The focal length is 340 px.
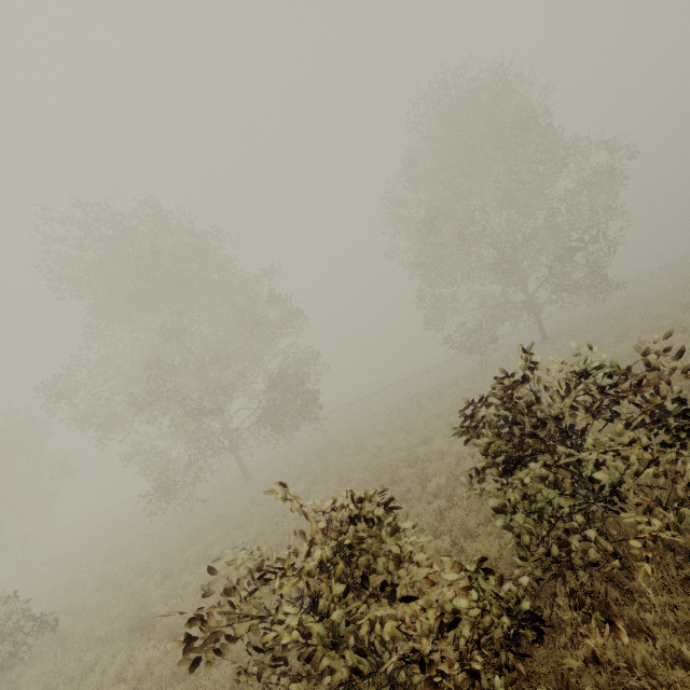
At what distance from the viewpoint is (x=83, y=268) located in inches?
720

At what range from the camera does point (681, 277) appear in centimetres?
2652

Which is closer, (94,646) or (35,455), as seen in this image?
(94,646)

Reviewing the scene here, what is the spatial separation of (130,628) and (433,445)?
9526 mm

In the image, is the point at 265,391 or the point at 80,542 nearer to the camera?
the point at 265,391

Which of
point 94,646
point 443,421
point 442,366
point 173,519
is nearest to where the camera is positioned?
point 94,646

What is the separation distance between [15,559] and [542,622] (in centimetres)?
3497

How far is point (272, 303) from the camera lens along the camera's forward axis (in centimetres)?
2123

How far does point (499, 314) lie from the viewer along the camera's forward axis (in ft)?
88.3

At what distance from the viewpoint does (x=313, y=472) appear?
16.0m

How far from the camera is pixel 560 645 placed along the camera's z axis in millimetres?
3639

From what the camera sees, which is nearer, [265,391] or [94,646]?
[94,646]

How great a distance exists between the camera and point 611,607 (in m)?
3.95

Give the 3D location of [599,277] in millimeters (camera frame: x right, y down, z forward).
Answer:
(16895, -4465, 22859)

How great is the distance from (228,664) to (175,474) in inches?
576

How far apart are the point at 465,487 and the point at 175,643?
7205 millimetres

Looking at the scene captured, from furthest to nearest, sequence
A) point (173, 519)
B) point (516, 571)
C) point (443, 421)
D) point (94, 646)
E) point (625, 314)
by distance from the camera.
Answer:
point (625, 314) > point (173, 519) > point (443, 421) > point (94, 646) > point (516, 571)

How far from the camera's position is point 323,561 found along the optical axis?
2879 millimetres

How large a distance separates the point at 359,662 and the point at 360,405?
32.8m

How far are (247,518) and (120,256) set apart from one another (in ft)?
49.9

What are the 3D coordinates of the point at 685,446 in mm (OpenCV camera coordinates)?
(3745, 1122, 3799)

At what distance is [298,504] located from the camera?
3229 millimetres
